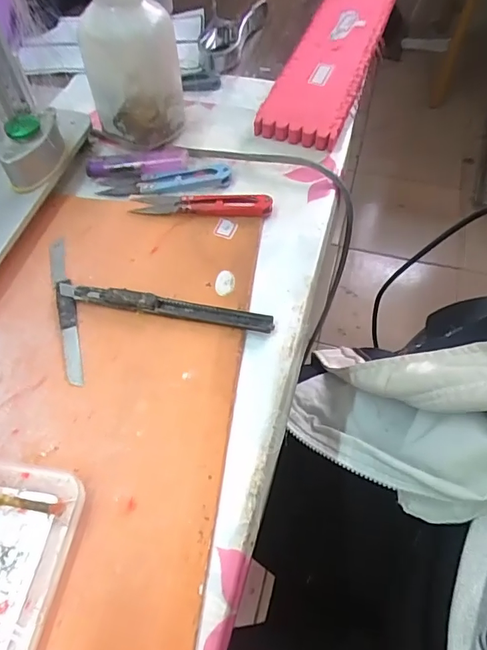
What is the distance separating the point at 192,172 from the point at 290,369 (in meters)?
0.175

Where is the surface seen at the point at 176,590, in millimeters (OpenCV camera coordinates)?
(-30, 119, 207)

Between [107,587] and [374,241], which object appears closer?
[107,587]

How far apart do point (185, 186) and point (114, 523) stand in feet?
0.772

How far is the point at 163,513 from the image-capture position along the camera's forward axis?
0.739 ft

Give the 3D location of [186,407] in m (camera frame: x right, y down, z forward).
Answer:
(-0.032, 0.046, 0.255)

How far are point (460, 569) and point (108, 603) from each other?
0.620 feet

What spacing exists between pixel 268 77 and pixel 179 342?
29.1cm

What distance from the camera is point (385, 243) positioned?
1.310m

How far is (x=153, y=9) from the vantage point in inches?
12.37

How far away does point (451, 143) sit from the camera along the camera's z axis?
159.0 cm

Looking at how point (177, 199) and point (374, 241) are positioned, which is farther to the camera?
point (374, 241)

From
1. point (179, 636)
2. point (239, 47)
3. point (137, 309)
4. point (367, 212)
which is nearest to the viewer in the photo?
point (179, 636)

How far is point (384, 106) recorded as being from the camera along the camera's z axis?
4.623ft

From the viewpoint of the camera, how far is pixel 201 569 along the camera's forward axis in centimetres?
21.2

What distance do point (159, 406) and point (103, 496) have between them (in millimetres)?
53

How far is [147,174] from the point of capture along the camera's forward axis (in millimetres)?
351

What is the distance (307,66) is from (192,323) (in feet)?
0.894

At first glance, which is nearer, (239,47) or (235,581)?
(235,581)

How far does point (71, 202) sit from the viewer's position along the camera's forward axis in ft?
1.110

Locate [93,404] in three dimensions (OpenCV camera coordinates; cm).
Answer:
(-8.4, 4.4, 25.7)

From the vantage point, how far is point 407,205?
1.254 metres

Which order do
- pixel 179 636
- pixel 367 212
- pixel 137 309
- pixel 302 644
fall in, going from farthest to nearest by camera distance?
1. pixel 367 212
2. pixel 302 644
3. pixel 137 309
4. pixel 179 636
